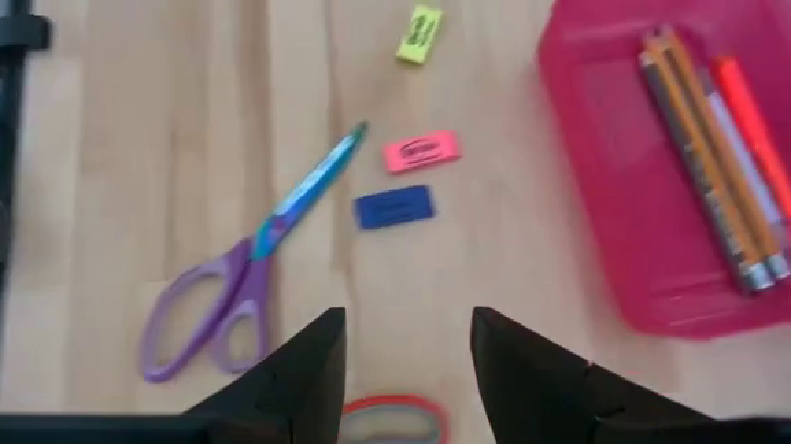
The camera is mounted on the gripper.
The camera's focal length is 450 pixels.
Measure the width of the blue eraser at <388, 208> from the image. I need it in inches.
0.9 inches
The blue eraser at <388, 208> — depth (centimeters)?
28.6 centimeters
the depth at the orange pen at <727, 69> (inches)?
11.2 inches
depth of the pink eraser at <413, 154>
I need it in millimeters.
294 millimeters
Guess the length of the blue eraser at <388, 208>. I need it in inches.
1.9 inches
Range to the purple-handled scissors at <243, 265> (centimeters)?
28.2 centimeters
